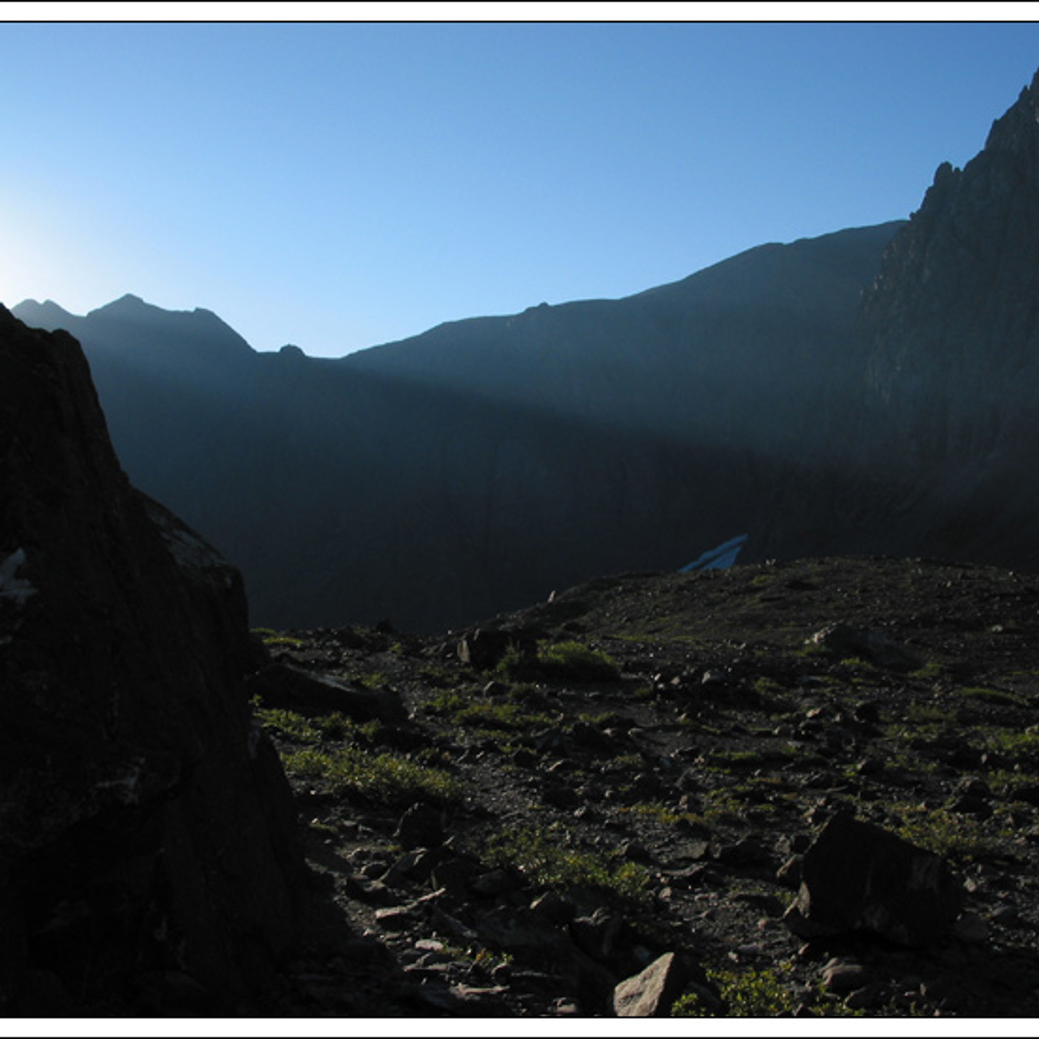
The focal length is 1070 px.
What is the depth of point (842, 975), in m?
6.480
